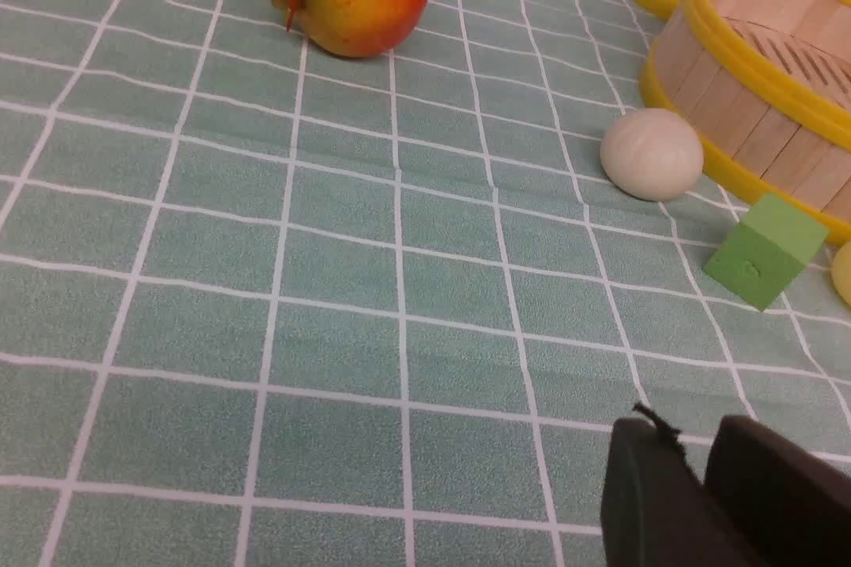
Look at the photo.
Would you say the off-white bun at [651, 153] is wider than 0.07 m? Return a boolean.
False
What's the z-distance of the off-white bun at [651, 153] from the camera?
0.356 m
